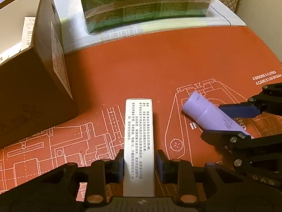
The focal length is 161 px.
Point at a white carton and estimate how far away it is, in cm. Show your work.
Location: (139, 132)
Edge pixels: (123, 147), (154, 147)
Size in the image = 154 - 123 = 31 px
Physical size ≈ 2.6 cm
Distance = focal length · physical size / size in the image = 161 · 2.6 / 31 = 13.5 cm
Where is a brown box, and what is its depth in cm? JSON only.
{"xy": [18, 106], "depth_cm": 12.4}
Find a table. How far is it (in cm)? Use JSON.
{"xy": [168, 63], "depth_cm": 23.4}
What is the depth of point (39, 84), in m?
0.119
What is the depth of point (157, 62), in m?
0.235
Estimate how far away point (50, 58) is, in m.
0.130
